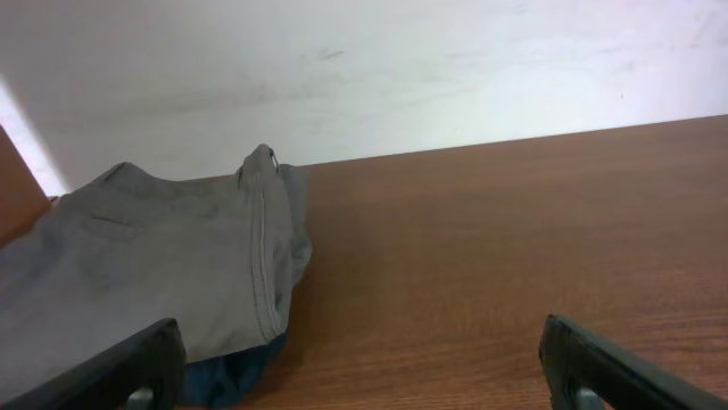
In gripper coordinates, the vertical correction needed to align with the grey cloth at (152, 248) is 8.5 centimetres down.
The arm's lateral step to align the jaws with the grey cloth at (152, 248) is 16.7 centimetres left.
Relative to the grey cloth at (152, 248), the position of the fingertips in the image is lower.
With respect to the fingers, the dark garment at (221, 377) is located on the left.
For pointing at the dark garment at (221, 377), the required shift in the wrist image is down.
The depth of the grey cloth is 28.8 centimetres.
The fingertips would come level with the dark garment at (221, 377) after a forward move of 9.6 centimetres.
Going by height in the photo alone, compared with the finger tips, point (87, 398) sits lower.
